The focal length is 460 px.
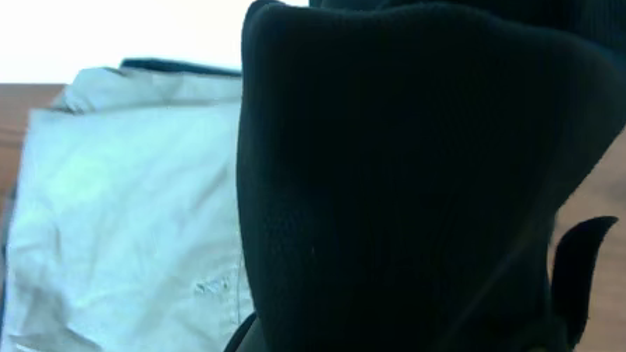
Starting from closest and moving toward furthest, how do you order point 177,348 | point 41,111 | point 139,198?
point 177,348, point 139,198, point 41,111

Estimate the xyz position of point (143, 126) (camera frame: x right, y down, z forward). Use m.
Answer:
(-0.114, -0.034, 0.311)

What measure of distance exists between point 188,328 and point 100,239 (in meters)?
0.081

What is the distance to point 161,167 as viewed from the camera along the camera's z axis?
0.298 m

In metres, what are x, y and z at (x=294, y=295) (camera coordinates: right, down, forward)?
(-0.003, 0.018, 0.070)

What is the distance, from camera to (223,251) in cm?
27.6

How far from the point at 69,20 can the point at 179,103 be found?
0.534ft

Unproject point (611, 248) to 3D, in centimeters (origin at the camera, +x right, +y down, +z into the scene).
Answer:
(21.3, 5.2, 31.6)

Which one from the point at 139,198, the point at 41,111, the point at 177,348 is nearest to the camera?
the point at 177,348

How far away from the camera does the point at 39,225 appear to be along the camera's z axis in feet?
0.992

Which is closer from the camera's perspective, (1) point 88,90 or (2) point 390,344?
(2) point 390,344

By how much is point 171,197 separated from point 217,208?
32mm

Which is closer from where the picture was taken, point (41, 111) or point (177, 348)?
point (177, 348)

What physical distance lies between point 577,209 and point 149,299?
303 mm

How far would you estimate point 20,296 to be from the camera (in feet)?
0.942

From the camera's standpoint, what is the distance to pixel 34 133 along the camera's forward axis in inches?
12.77

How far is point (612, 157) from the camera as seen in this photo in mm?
346

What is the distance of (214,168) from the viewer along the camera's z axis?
29.1cm

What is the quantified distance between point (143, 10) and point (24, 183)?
16.0 cm

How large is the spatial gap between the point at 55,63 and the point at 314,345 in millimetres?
486

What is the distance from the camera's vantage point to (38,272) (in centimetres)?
29.2

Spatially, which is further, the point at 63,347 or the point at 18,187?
the point at 18,187

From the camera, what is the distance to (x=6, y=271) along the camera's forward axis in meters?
0.300
